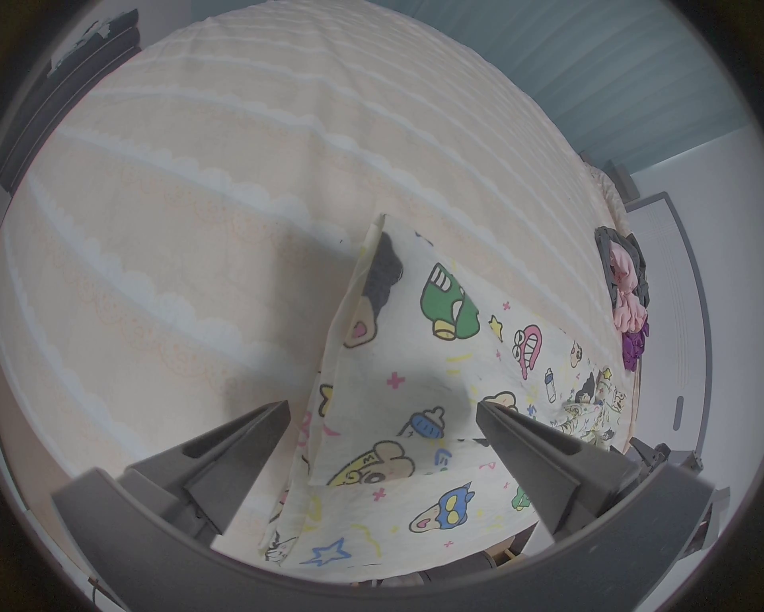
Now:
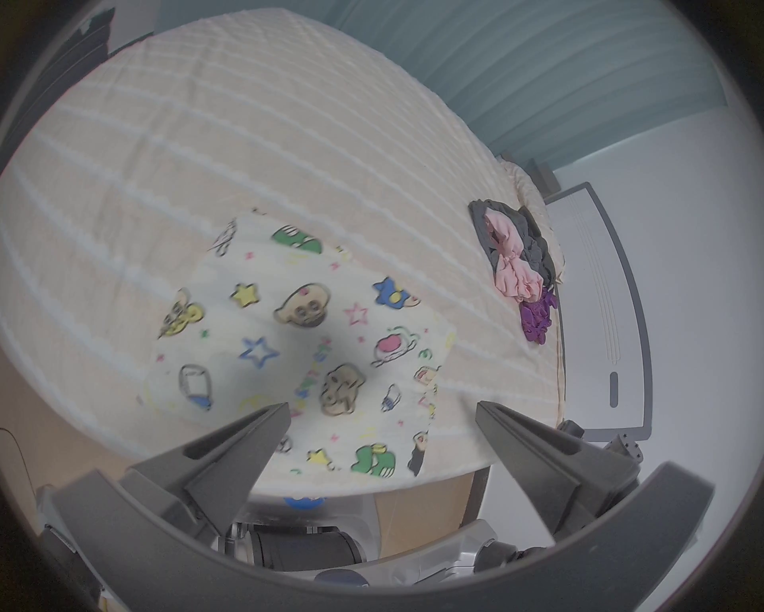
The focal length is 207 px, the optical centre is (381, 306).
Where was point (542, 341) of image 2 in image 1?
[634, 368]
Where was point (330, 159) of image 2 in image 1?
[531, 205]
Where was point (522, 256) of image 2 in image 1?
[634, 291]
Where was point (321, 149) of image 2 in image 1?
[521, 191]
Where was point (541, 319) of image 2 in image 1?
[637, 349]
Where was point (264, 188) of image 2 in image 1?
[508, 254]
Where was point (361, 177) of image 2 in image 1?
[552, 227]
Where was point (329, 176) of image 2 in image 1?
[538, 231]
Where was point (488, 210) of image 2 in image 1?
[612, 245]
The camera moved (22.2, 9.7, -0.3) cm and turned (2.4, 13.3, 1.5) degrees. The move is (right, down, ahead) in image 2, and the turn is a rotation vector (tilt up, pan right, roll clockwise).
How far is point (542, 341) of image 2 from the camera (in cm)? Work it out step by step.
In image 1: (634, 368)
Lens distortion: too large to triangulate
Depth by eye ≈ 57.2 cm
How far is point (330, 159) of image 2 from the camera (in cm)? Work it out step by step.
In image 1: (531, 205)
Lens distortion: too large to triangulate
Depth by eye ≈ 27.5 cm
